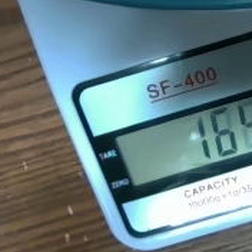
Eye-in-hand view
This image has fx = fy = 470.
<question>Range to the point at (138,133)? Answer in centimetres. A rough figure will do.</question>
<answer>Roughly 16 cm</answer>
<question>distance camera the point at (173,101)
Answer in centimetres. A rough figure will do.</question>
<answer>Roughly 15 cm</answer>
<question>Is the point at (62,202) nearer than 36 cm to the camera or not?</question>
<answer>Yep</answer>
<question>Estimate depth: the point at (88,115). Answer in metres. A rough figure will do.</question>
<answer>Roughly 0.16 m</answer>
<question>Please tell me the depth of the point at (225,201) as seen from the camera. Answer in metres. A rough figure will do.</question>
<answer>Roughly 0.16 m</answer>
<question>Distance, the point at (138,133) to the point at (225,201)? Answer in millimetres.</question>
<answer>Roughly 38 mm</answer>
